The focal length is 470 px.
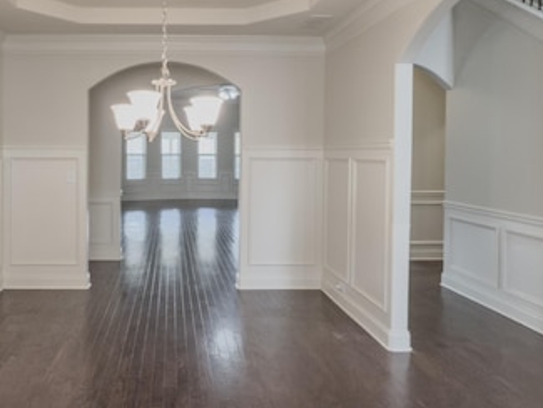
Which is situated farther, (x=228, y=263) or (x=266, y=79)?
(x=228, y=263)

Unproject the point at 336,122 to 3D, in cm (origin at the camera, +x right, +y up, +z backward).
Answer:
(61, 83, -494)

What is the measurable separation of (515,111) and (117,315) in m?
4.01

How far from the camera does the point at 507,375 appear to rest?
368cm

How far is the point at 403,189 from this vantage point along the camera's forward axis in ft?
12.6

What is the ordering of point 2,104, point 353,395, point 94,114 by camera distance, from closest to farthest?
point 353,395 → point 2,104 → point 94,114

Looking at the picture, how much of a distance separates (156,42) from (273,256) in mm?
2616

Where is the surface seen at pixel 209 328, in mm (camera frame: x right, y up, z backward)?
(-550, -1027, -4068)

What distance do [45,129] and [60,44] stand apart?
92 cm

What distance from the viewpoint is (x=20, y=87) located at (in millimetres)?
4549

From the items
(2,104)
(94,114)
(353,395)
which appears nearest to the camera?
(353,395)

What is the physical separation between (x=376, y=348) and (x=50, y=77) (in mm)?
3972

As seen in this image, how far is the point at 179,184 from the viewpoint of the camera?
14.0m

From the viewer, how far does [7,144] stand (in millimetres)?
4563

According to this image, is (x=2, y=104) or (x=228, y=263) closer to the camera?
(x=2, y=104)

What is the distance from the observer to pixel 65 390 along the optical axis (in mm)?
2855

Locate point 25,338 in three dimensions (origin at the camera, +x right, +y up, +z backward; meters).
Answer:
(-1.94, -1.07, -3.55)

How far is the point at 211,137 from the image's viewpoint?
14.3m

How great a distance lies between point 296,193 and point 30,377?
3218mm

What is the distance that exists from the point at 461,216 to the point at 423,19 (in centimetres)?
269

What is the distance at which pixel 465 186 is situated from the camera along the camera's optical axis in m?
5.42

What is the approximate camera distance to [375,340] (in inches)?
162

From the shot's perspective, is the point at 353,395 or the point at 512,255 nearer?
the point at 353,395
